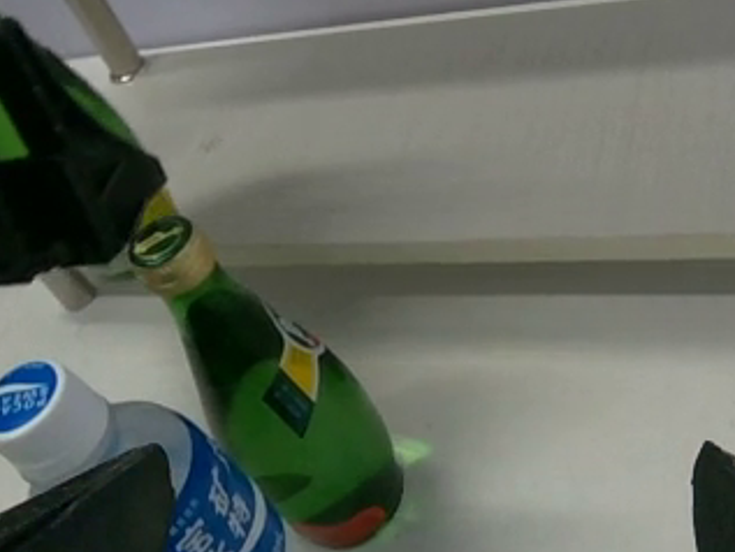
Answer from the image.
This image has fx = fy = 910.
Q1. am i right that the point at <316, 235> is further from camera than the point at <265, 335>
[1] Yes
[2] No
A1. [1] Yes

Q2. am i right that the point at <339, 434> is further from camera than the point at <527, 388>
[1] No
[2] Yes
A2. [1] No

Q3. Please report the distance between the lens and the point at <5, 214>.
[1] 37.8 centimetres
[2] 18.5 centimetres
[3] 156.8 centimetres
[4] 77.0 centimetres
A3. [1] 37.8 centimetres

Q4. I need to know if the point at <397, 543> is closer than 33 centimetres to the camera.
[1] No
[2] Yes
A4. [1] No

